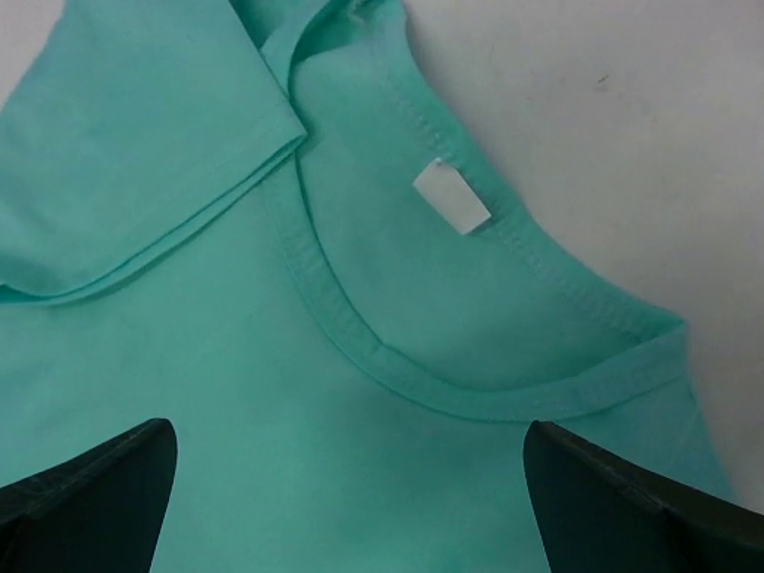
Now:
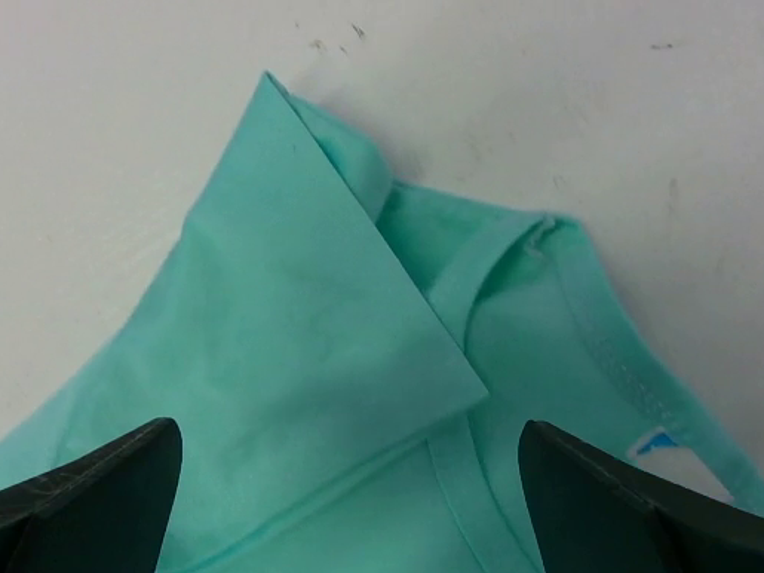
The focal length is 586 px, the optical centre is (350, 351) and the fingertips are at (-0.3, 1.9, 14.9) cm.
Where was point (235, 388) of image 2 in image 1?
[107, 138]
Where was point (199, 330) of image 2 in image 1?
[78, 86]
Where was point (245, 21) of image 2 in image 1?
out of view
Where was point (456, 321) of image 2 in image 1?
[282, 69]
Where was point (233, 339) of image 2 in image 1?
[107, 95]
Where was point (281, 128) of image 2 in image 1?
out of view
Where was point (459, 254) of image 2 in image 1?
[289, 17]
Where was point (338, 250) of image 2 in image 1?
[192, 10]
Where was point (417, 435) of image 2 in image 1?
[254, 175]
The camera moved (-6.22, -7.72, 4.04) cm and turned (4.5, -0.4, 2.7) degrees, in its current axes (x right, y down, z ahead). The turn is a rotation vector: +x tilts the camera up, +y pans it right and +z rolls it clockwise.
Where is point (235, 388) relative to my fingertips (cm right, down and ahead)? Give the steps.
In image 1: (107, 138)
Lens distortion: small
With the camera's turn undone = (107, 138) rotated by (-4.5, 0.4, -2.7) degrees = (109, 200)
Shift in y = 200 − 388 = -188 px
Pixels from centre = 200 − 351 = -151 px
Depth = (focal length × move down − pixels from centre × move ahead) / shift = (586 × (-7.72) − (-151) × 4.04) / (-188) = (-4523.92 − (-610.04)) / (-188) = -3913.88 / (-188) = 20.8 cm
Right of the camera = (x − centre x) × depth / focal length = (235 − 350) × 20.8 / 586 = -4.1 cm
Down from the camera = (y − centre y) × depth / focal length = (388 − 351) × 20.8 / 586 = 1.3 cm
Offset = (right, down, depth) − fingertips = (-4.1, 1.3, 20.8) − (-0.3, 1.9, 14.9) = (-3.8, -0.6, 5.9) cm
Is that point where the fingertips would close? no
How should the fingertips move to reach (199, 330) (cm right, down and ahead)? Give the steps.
In image 1: (78, 86)
Lens distortion: small
With the camera's turn undone = (78, 86) rotated by (-4.5, 0.4, -2.7) degrees = (80, 153)
Shift in y = 153 − 330 = -177 px
Pixels from centre = 153 − 351 = -198 px
Depth = (focal length × move down − pixels from centre × move ahead) / shift = (586 × (-7.72) − (-198) × 4.04) / (-177) = (-4523.92 − (-799.92)) / (-177) = -3724 / (-177) = 21.0 cm
Right of the camera = (x − centre x) × depth / focal length = (199 − 350) × 21.0 / 586 = -5.4 cm
Down from the camera = (y − centre y) × depth / focal length = (330 − 351) × 21.0 / 586 = -0.8 cm
Offset = (right, down, depth) − fingertips = (-5.4, -0.8, 21.0) − (-0.3, 1.9, 14.9) = (-5.1, -2.7, 6.1) cm
Is that point where the fingertips would close? no
